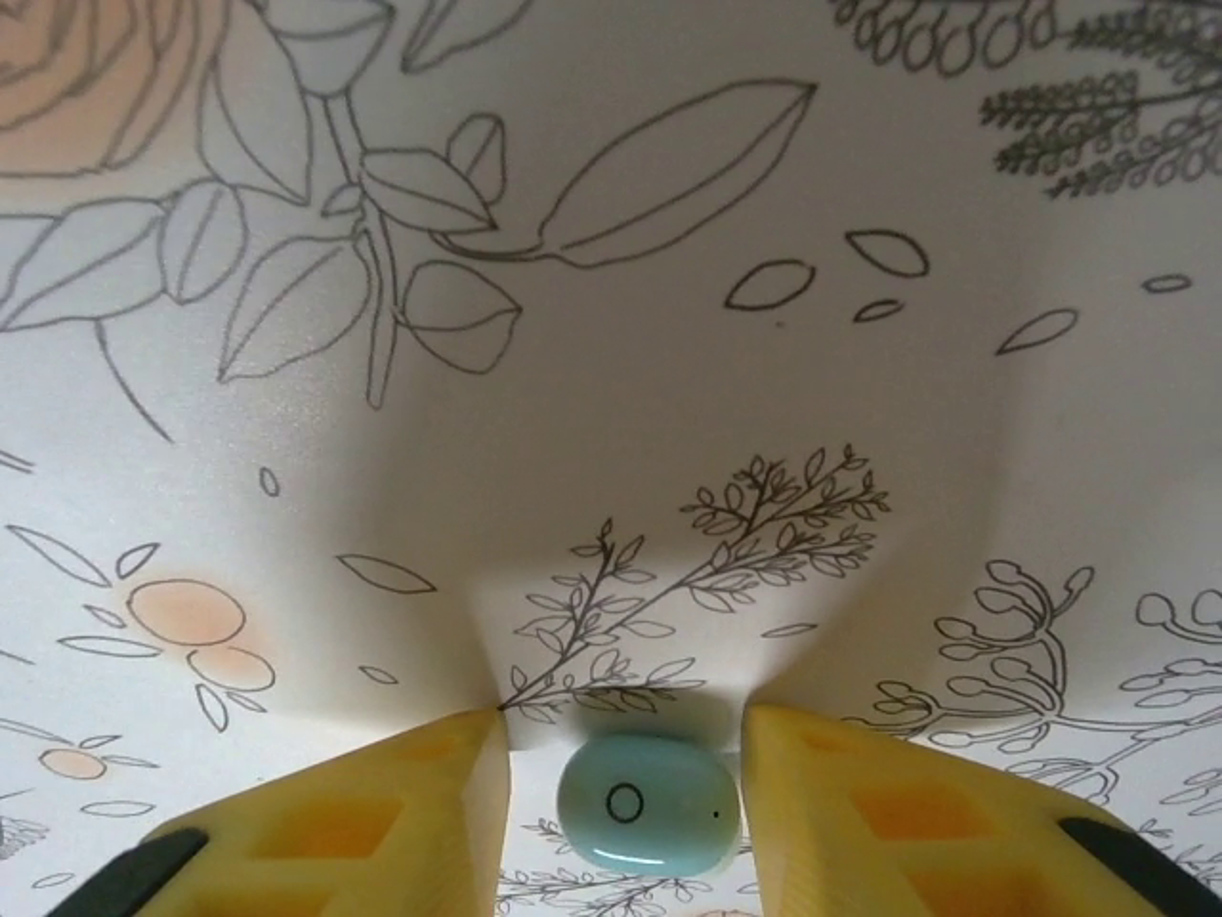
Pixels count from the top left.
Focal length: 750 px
The physical width of the mint bud comes out to 0.9 inches.
Looking at the mint bud and the table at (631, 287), the camera sits closer to the table.
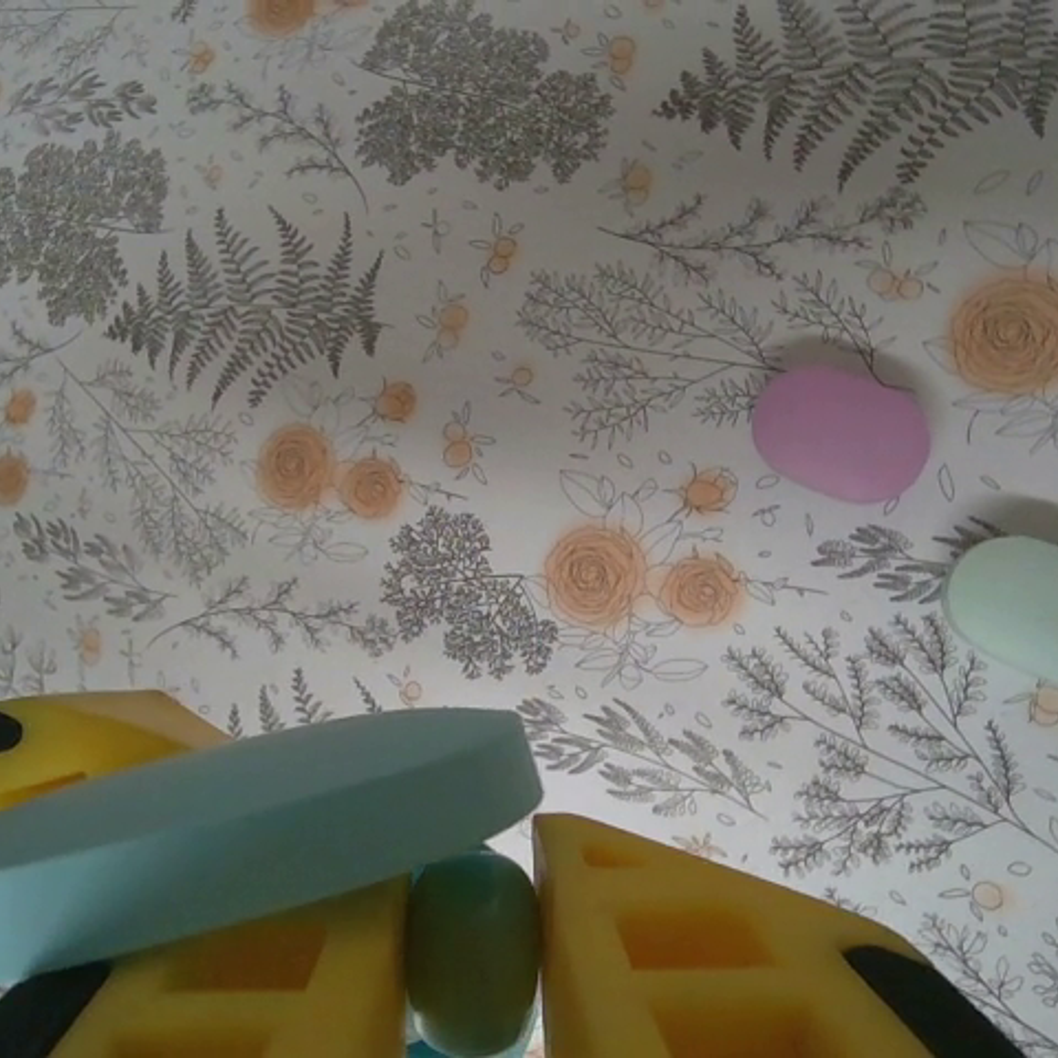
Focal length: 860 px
The physical width of the shut pink case at (843, 430) comes out to 2.3 inches.
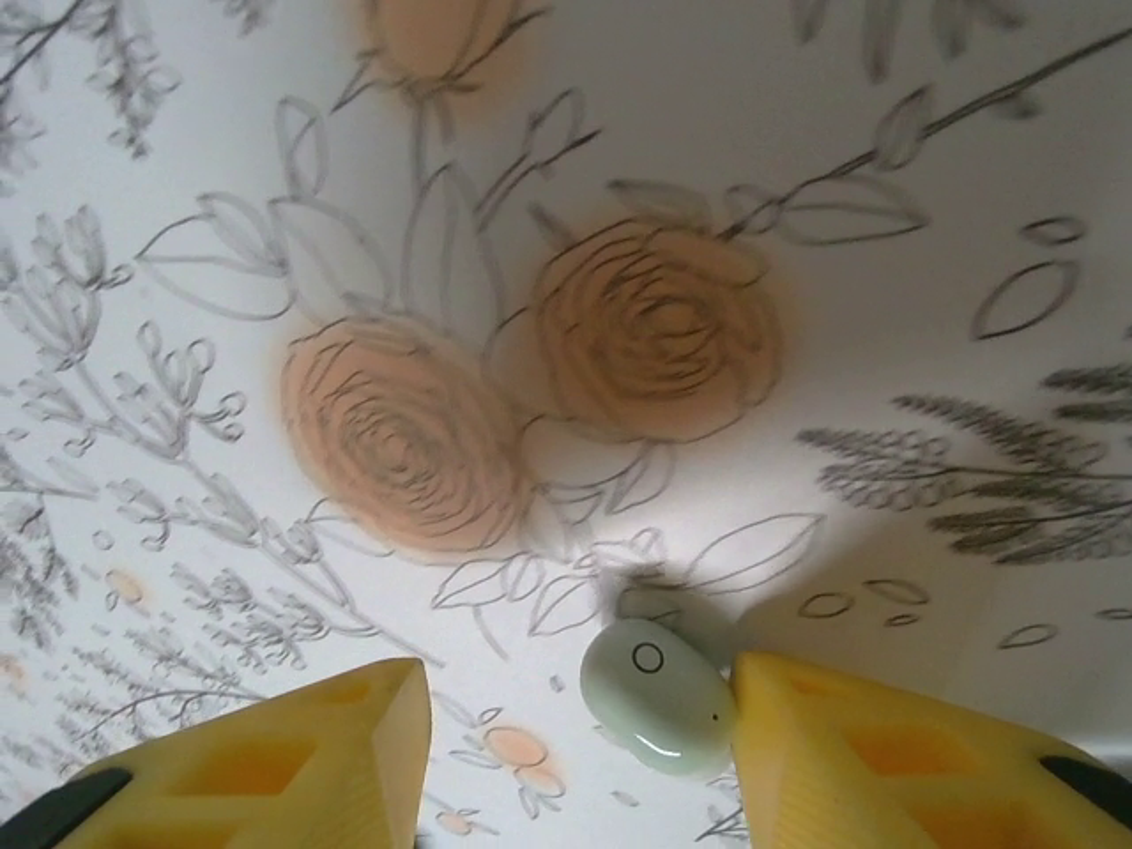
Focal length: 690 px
The physical width of the mint earbud comes out to 0.6 inches.
